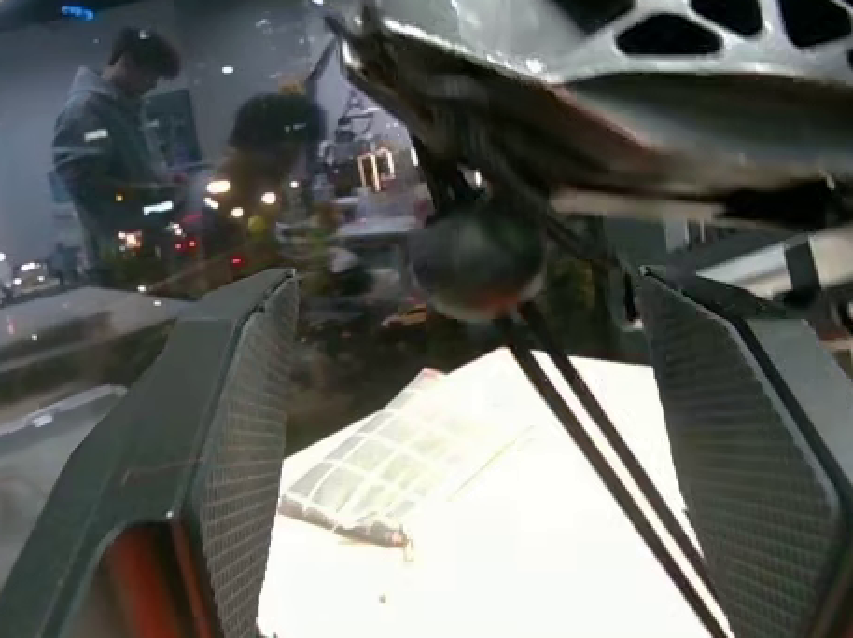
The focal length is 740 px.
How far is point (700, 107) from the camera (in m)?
0.08
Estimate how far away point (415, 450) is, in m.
0.60
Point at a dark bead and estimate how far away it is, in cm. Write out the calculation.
Pixel: (473, 258)
Edges: (422, 294), (536, 226)
Span in pixels = sqrt((536 - 422)^2 + (294 - 226)^2) = 133 px
Real span ≈ 1.7 cm
Depth = focal length * real span / span in pixels = 740 * 1.7 / 133 = 9.5 cm
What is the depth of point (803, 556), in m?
0.06
